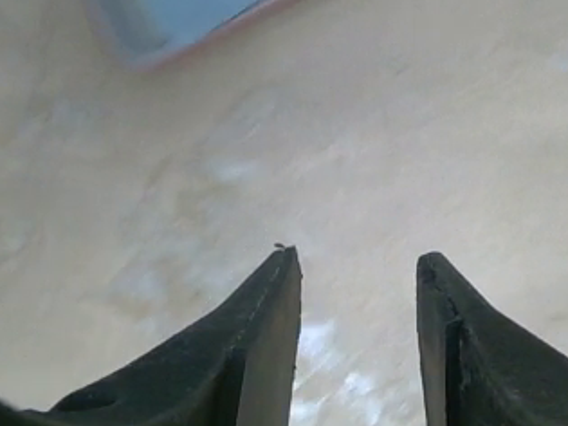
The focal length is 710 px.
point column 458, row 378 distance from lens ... 3.6 in
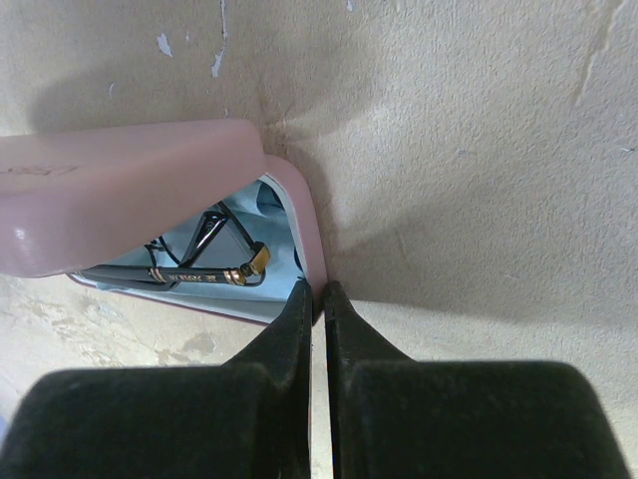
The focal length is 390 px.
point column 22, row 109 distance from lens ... 7.2 in
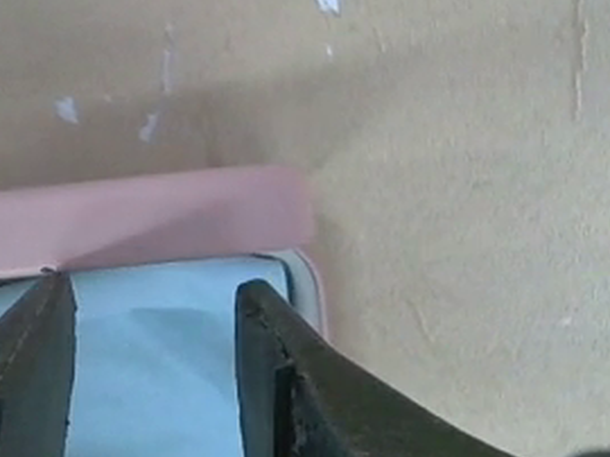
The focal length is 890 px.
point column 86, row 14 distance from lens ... 8.7 in
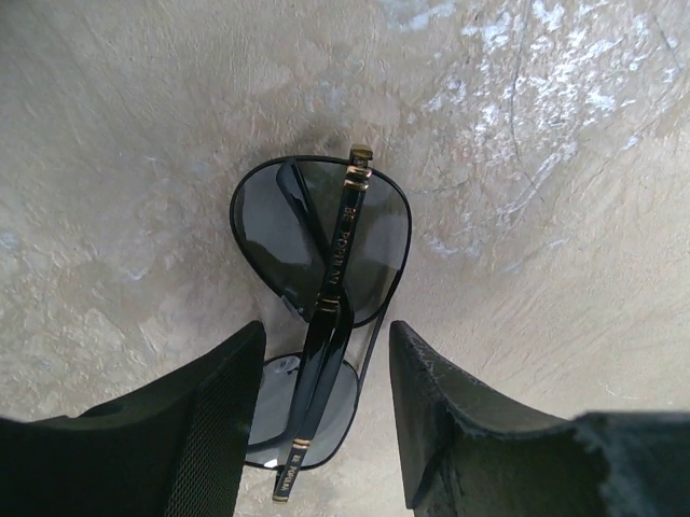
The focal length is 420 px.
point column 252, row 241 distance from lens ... 5.2 in
